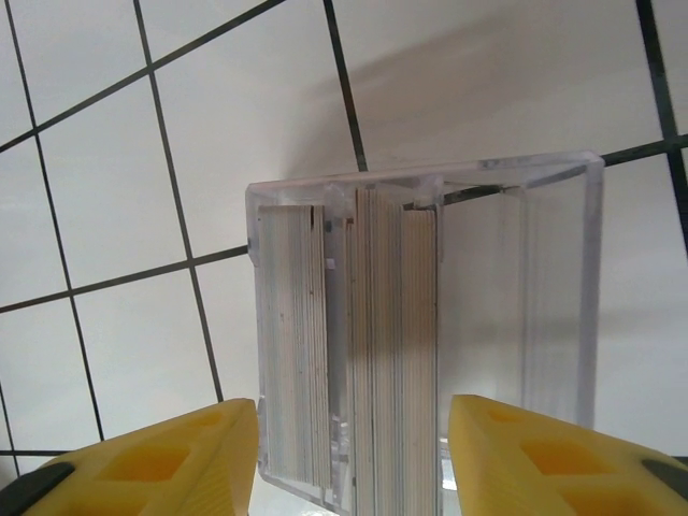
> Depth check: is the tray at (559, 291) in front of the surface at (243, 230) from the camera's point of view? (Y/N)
Y
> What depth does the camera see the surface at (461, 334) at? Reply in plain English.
Its depth is about 160 mm.
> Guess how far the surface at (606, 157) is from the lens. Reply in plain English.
About 136 mm from the camera.
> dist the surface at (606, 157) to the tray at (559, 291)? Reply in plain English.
approx 46 mm
